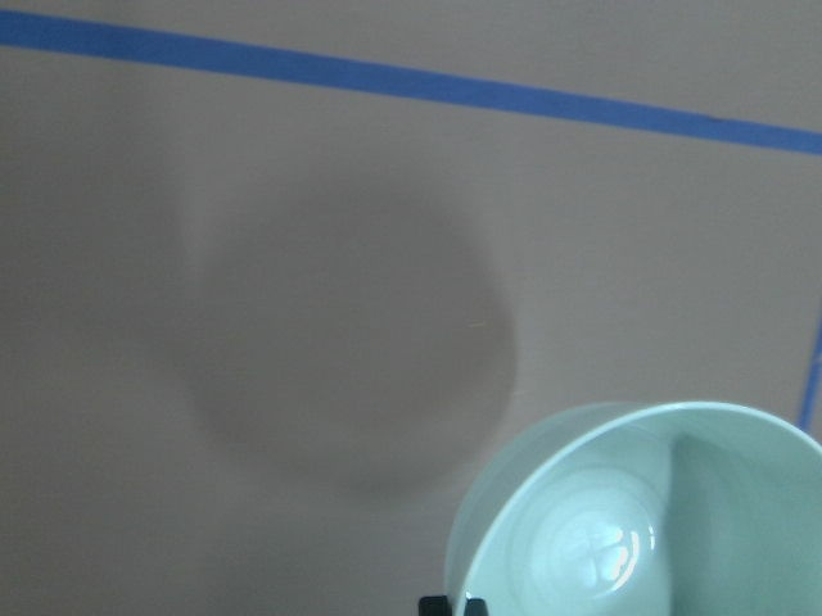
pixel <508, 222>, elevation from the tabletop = 0.000 metres
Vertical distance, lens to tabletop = 0.211 metres
